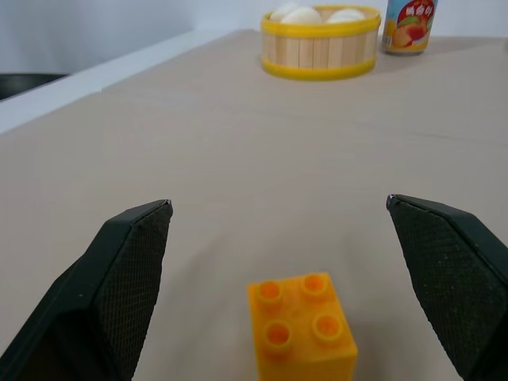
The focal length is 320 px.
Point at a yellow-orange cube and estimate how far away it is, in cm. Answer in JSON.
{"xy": [302, 325], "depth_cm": 11.1}
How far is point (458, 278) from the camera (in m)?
0.068
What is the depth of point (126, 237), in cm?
7.0
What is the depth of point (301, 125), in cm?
30.7
